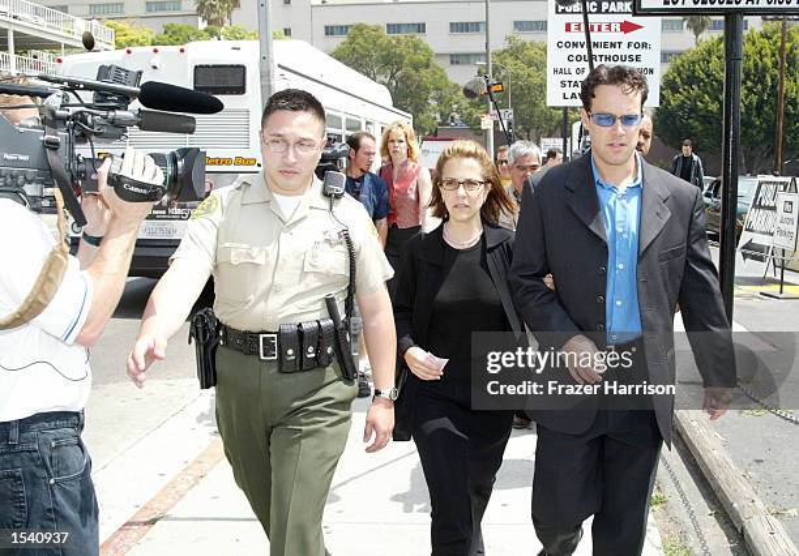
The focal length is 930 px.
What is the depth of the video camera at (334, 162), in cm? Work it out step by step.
Opposite edges: (346, 143), (319, 178)
Physical size ≈ 26.3 cm
Size in the image = √((346 - 319)² + (178 - 143)²) = 44 px
Depth = focal length · physical size / size in the image = 930 · 26.3 / 44 = 555.9 cm
